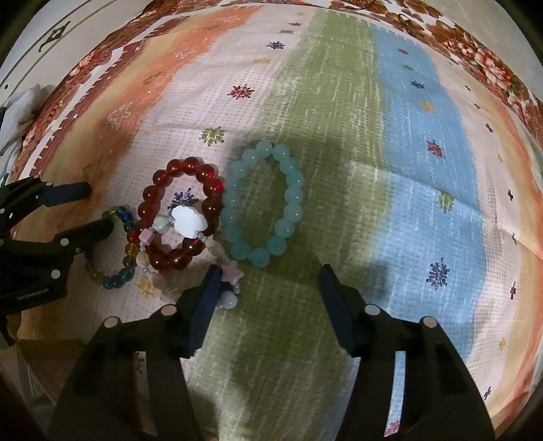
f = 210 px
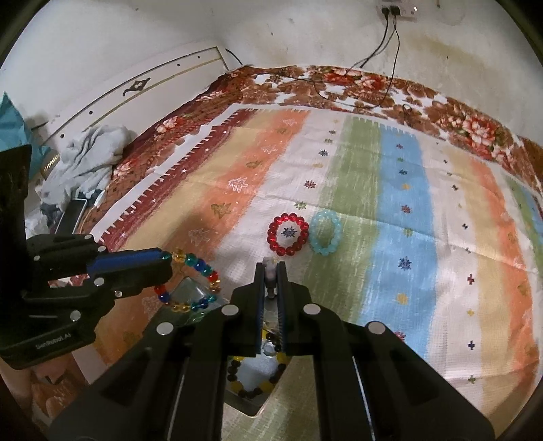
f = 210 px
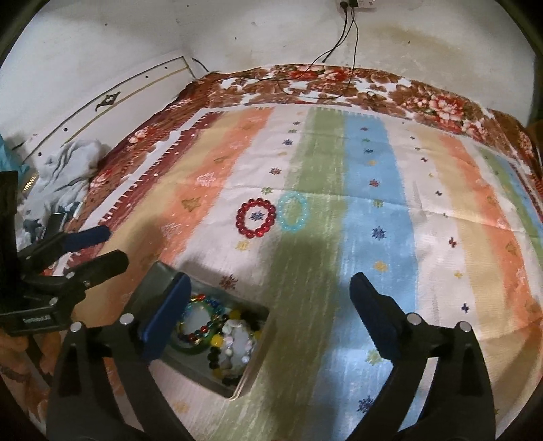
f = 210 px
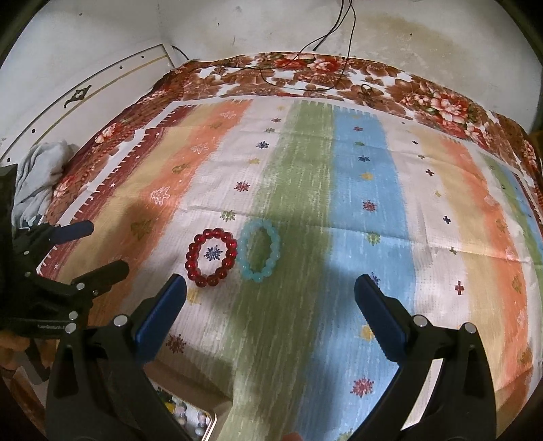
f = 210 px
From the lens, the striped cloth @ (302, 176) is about 32 cm away.
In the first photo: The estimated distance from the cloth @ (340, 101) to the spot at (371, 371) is 19 cm.
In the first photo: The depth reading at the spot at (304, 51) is 19 cm.
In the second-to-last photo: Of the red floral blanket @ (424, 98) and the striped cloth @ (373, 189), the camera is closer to the striped cloth.
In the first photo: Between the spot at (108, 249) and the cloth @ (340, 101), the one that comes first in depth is the spot at (108, 249).
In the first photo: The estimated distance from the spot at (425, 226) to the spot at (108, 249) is 23 cm.
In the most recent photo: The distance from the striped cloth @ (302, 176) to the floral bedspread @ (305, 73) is 58 cm.
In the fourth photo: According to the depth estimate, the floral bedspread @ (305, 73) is 63 cm from the camera.
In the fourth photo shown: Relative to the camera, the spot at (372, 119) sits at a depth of 44 cm.
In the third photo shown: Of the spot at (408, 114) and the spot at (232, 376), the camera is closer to the spot at (232, 376).
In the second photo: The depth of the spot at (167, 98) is 75 cm.
